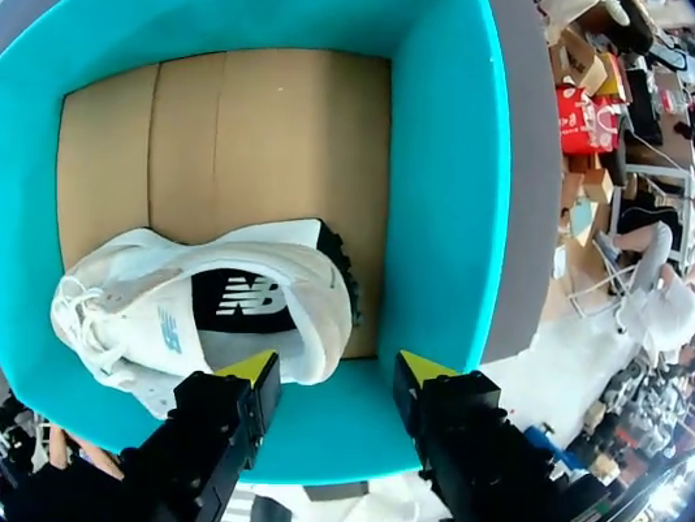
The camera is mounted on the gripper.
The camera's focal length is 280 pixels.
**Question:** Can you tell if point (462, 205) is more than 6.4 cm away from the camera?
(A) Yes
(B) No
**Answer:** (A) Yes

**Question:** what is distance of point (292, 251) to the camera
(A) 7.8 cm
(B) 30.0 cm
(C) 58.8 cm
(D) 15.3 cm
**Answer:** (D) 15.3 cm

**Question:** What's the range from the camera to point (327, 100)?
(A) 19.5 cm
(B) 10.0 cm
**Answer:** (A) 19.5 cm

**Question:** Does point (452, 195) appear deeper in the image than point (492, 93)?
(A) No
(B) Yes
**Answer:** (B) Yes

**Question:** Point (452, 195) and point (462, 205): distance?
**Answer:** 1.0 cm

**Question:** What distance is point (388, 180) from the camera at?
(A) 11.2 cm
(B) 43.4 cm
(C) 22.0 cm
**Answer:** (C) 22.0 cm

